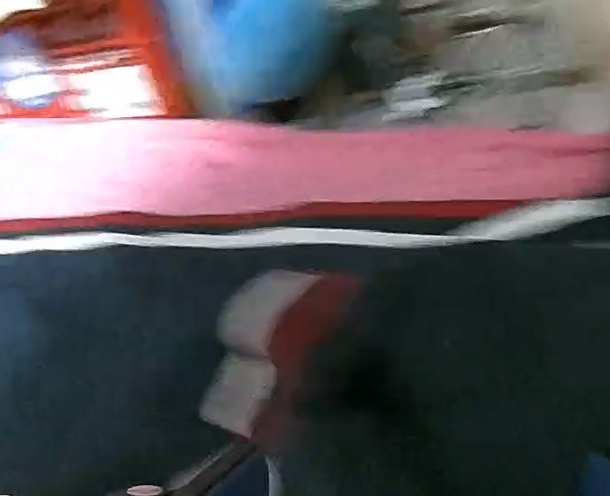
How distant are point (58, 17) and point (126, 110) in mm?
84

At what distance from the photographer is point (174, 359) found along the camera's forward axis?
0.274 m

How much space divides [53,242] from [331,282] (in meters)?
0.191

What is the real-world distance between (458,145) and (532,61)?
0.230ft

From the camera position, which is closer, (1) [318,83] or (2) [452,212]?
(2) [452,212]

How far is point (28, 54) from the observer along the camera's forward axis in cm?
46.3

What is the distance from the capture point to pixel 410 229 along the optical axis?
0.284 meters

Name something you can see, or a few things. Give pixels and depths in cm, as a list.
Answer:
- pink sheet (324,155): 35.7 cm

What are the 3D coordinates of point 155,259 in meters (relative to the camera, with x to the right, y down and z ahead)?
(-0.075, 0.005, 0.332)

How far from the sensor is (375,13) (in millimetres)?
367

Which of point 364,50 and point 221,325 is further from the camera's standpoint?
point 364,50

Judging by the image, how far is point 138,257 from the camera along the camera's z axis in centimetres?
33.7

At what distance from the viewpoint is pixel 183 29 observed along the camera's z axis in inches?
15.56

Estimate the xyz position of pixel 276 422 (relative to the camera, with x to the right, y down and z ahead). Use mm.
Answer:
(-11, 61, 233)

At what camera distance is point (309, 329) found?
0.259m

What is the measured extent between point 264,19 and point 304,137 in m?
0.071

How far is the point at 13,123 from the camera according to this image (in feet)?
1.743
